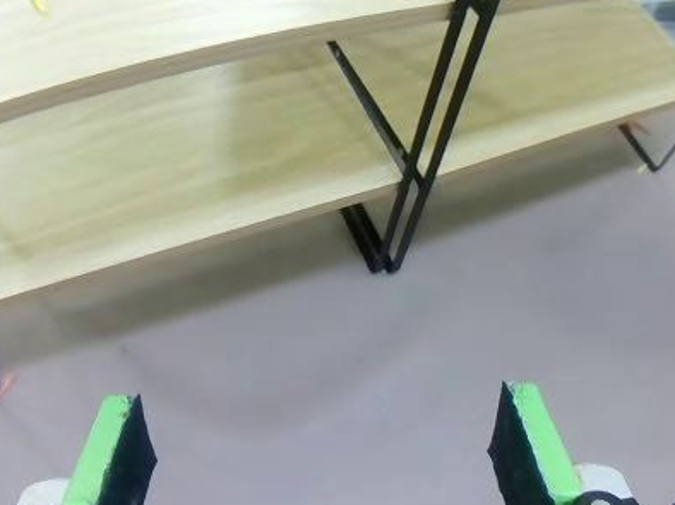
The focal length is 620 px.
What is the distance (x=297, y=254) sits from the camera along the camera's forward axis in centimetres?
63.4

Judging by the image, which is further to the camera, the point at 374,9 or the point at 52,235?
the point at 52,235

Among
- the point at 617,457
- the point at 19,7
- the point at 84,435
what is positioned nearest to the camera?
the point at 19,7

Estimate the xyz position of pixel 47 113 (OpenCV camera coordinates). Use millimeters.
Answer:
(-256, -122, 499)

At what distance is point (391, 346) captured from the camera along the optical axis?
1.956ft

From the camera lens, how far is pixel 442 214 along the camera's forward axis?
0.675 metres

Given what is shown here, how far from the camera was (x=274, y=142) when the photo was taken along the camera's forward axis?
0.504 m

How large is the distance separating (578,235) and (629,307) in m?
0.102

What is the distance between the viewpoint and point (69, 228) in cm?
44.6

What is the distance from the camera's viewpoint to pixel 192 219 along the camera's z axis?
0.461 metres

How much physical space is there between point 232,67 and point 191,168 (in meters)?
0.121

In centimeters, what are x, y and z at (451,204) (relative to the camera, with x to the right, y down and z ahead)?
(12.7, -5.3, 68.3)

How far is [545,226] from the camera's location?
2.235 feet

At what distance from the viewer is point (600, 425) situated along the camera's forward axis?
1.890 feet

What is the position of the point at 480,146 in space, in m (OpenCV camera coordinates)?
(0.123, -0.090, 0.519)

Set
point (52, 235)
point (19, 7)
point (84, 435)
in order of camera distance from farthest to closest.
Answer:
point (84, 435) > point (52, 235) > point (19, 7)

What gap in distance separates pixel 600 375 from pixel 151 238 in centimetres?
46.0

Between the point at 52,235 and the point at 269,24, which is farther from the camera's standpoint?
the point at 52,235

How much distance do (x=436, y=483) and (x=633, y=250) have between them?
362 mm

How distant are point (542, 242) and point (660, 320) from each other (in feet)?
0.548

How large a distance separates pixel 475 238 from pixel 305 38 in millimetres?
393

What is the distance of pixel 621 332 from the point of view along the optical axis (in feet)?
2.057

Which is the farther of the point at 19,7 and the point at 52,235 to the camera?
the point at 52,235
